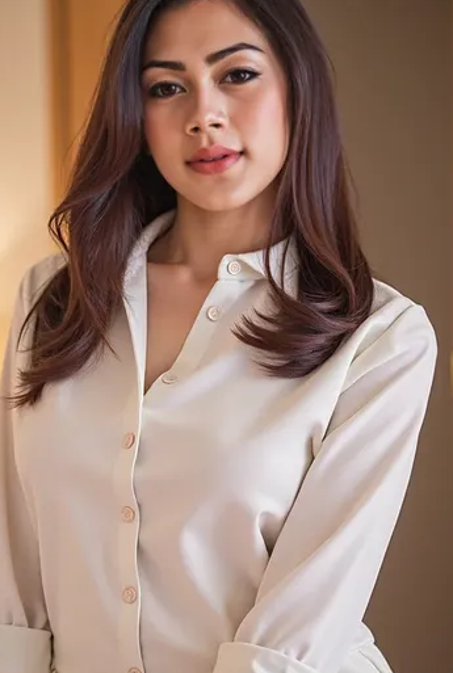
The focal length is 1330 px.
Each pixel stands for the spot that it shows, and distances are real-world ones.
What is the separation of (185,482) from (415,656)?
305 centimetres

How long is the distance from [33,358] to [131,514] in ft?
0.84

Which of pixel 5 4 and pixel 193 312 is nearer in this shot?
pixel 193 312

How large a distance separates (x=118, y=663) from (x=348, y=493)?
1.06 ft

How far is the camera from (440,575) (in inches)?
176

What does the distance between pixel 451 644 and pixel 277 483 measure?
3228mm

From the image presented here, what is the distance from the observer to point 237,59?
156 cm

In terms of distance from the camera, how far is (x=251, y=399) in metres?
1.51

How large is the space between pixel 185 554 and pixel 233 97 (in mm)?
534

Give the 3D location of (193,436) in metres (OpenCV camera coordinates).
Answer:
(-0.04, 0.11, 1.49)

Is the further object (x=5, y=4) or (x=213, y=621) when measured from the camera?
(x=5, y=4)

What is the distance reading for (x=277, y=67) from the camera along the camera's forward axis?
62.6 inches

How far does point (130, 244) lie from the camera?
169 centimetres

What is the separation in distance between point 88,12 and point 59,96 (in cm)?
25

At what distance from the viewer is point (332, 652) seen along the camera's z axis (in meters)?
1.45

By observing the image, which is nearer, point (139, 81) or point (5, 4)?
point (139, 81)

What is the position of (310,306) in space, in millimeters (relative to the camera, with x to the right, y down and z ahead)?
(98, -35, 1544)

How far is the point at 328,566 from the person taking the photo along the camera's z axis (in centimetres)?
143

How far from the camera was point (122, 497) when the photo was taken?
1493 millimetres

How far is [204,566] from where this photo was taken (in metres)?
1.48

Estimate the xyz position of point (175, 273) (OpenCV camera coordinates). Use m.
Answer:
(-0.06, -0.08, 1.67)
